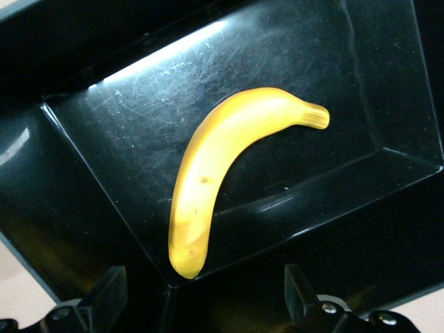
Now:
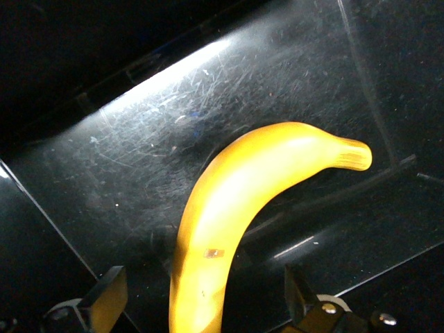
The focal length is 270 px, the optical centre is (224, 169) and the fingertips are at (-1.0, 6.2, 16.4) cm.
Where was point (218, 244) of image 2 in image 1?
[209, 174]
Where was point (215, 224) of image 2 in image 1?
[208, 158]
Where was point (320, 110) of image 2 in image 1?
[294, 81]
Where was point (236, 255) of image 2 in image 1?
[222, 190]
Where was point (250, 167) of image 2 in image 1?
[235, 117]
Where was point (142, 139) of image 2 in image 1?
[155, 95]
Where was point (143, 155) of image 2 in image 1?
[155, 107]
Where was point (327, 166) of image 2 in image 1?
[294, 122]
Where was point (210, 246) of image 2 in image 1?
[203, 175]
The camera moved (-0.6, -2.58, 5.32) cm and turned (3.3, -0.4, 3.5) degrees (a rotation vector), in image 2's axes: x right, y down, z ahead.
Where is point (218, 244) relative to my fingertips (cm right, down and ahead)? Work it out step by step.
In image 1: (209, 174)
Lens distortion: small
With the camera's turn undone = (209, 174) rotated by (-3.3, 0.4, -3.5) degrees = (212, 190)
Disparity in y = 190 − 244 = -54 px
Pixels from centre = 190 − 169 = 21 px
Depth = (focal length × move down − pixels from centre × move ahead) ÷ disparity = (270 × (-2.58) − 21 × 5.32) ÷ (-54) = (-696.6 − 111.72) ÷ (-54) = -808.32 ÷ (-54) = 15.0 cm
Right of the camera = (x − centre x) × depth ÷ focal length = (218 − 224) × 15.0 ÷ 270 = -0.3 cm
Down from the camera = (y − centre y) × depth ÷ focal length = (244 − 169) × 15.0 ÷ 270 = 4.2 cm
From the fingertips = (right, down, depth) − fingertips = (-0.3, 4.2, 15.0) − (-1.0, 6.2, 16.4) = (0.7, -2.0, -1.4) cm
Between the fingers? no
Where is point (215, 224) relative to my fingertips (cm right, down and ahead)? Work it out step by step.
In image 1: (208, 158)
Lens distortion: small
With the camera's turn undone = (208, 158) rotated by (-3.3, 0.4, -3.5) degrees = (210, 174)
Disparity in y = 174 − 224 = -50 px
Pixels from centre = 174 − 169 = 5 px
Depth = (focal length × move down − pixels from centre × move ahead) ÷ disparity = (270 × (-2.58) − 5 × 5.32) ÷ (-50) = (-696.6 − 26.6) ÷ (-50) = -723.2 ÷ (-50) = 14.5 cm
Right of the camera = (x − centre x) × depth ÷ focal length = (215 − 224) × 14.5 ÷ 270 = -0.5 cm
Down from the camera = (y − centre y) × depth ÷ focal length = (224 − 169) × 14.5 ÷ 270 = 3.0 cm
From the fingertips = (right, down, depth) − fingertips = (-0.5, 3.0, 14.5) − (-1.0, 6.2, 16.4) = (0.5, -3.2, -1.9) cm
Between the fingers? no
